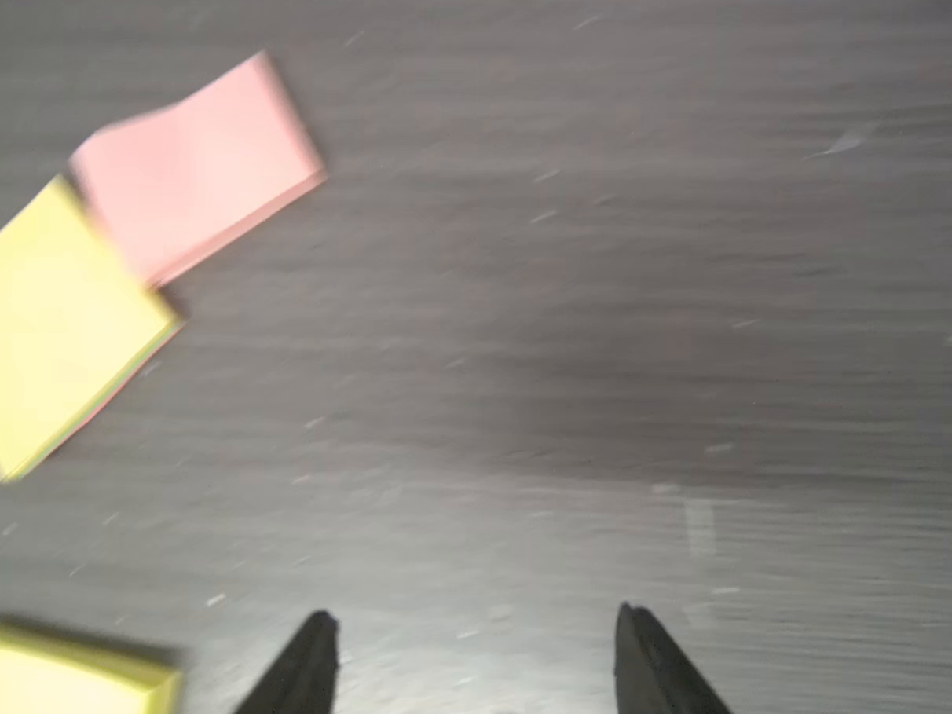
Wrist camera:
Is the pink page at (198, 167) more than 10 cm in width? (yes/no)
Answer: no
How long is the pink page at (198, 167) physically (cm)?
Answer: 7.8
